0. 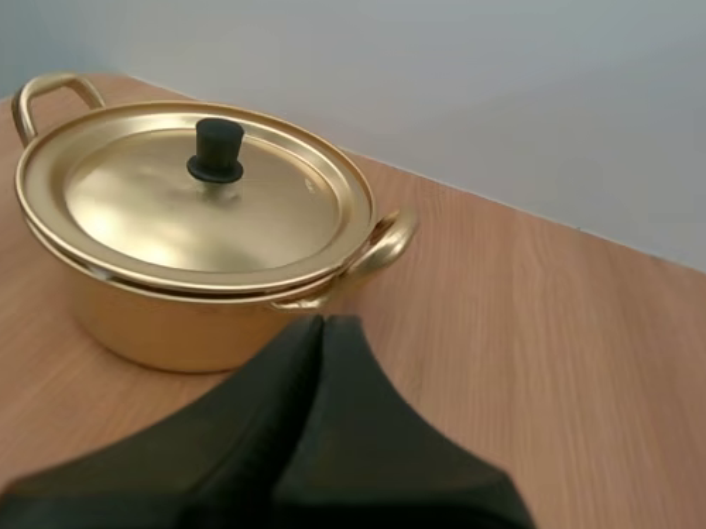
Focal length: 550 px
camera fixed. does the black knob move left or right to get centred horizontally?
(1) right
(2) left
(1) right
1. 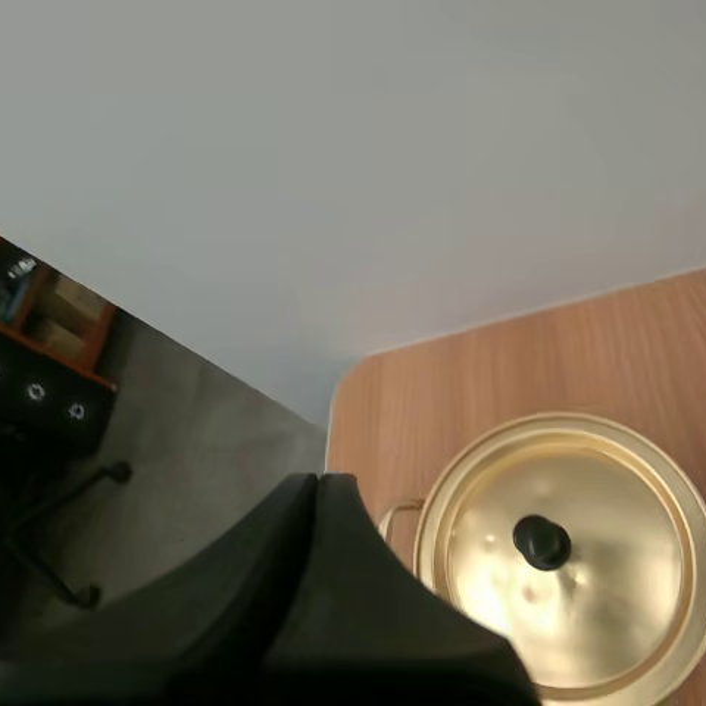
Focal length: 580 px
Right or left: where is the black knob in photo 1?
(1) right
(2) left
(1) right
